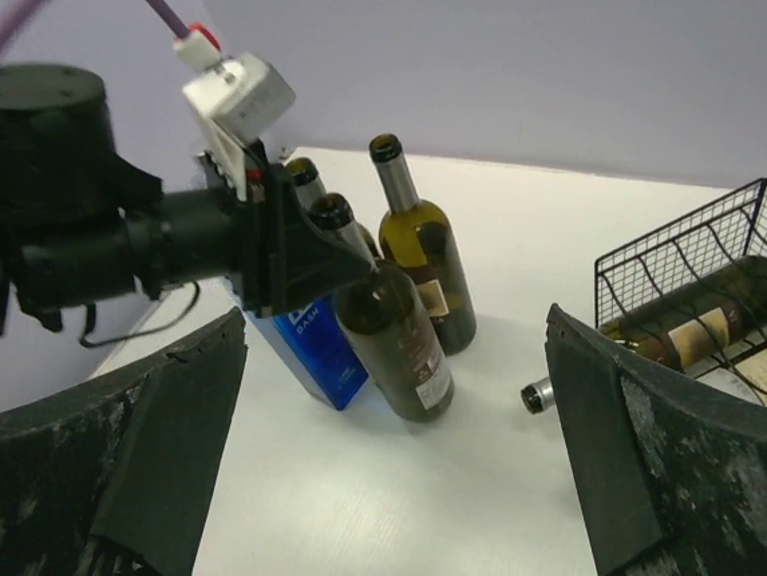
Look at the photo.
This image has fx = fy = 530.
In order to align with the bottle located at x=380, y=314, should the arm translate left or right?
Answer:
Left.
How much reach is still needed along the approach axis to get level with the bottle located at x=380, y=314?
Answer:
0.159 m.
